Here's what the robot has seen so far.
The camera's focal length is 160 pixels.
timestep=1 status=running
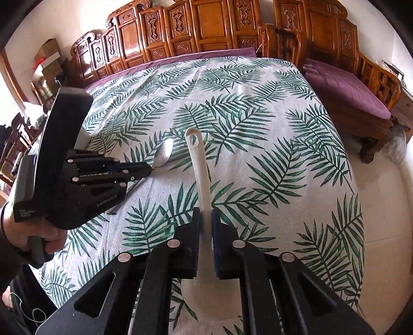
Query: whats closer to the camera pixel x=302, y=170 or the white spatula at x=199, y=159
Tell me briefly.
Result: The white spatula at x=199, y=159 sits closer.
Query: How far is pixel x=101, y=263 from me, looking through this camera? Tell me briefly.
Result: 15.2 cm, roughly.
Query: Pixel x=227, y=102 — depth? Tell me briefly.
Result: Around 28.2 cm.
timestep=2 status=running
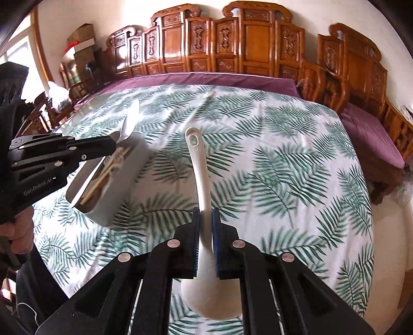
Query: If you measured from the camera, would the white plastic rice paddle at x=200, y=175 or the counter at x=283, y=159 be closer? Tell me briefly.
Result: Looks like the white plastic rice paddle.
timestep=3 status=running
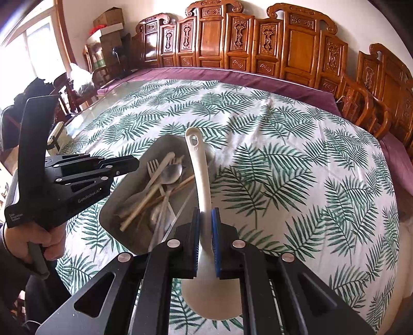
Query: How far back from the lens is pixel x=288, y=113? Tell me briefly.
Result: Roughly 40.7 cm.
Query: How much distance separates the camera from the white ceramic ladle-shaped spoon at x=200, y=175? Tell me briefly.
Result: Close to 13.5 cm.
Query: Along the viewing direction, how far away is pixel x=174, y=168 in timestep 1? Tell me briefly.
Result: 21.5 cm or so.
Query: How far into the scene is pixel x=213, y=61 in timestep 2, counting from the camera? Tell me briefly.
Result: Roughly 101.3 cm from the viewpoint.
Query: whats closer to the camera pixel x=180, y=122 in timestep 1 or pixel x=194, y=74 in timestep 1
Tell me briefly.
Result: Pixel x=180, y=122 in timestep 1, it seems.
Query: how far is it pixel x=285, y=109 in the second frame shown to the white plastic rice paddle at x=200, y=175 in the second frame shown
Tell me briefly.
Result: roughly 44.6 cm
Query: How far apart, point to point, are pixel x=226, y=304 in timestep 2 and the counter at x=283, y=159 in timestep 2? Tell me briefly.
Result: I'd say 28.6 cm.
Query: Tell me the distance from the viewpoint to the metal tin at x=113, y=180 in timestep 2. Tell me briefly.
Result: Depth: 24.2 cm.
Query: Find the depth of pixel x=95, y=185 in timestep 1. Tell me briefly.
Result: 12.4 cm, roughly.
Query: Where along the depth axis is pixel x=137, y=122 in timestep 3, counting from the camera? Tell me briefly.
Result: Depth: 43.2 cm.
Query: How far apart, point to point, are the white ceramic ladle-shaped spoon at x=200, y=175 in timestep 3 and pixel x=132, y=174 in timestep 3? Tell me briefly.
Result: That's roughly 16.9 cm.
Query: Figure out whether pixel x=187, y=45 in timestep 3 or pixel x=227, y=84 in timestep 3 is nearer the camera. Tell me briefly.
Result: Pixel x=227, y=84 in timestep 3 is nearer.
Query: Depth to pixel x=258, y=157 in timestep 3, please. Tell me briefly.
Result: The camera is 30.6 cm from pixel x=258, y=157 in timestep 3.
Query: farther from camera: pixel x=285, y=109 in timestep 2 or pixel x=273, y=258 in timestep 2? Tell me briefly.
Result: Looks like pixel x=285, y=109 in timestep 2.
